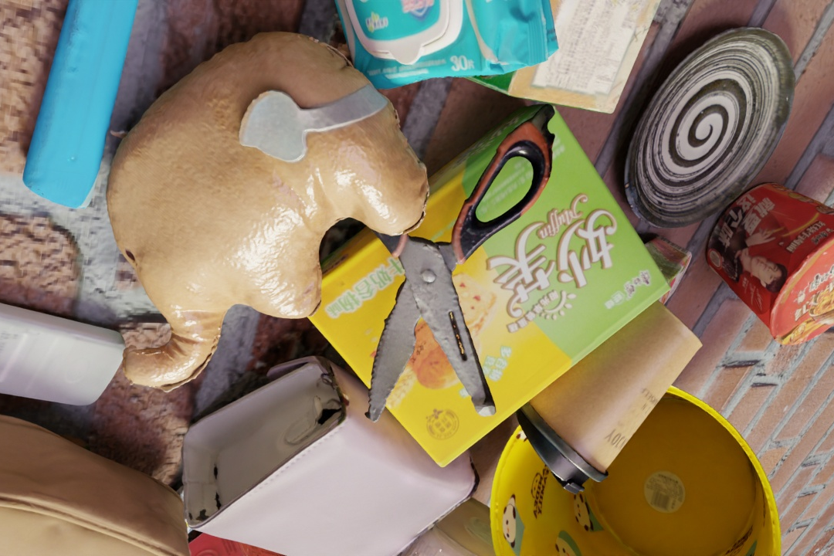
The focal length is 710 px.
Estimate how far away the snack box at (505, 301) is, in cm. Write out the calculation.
Opposite edges: (358, 376), (605, 184)
Real size: about 21.8 cm
Size in the image = sqrt((605 - 358)^2 + (376 - 184)^2) = 313 px
Distance = focal length * real size / size in the image = 710 * 21.8 / 313 = 49.5 cm
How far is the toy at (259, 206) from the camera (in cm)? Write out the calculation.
Opposite edges: (122, 371), (404, 135)
Real size: about 20.3 cm
Size in the image = sqrt((404 - 122)^2 + (371 - 135)^2) = 368 px
Distance = focal length * real size / size in the image = 710 * 20.3 / 368 = 39.2 cm
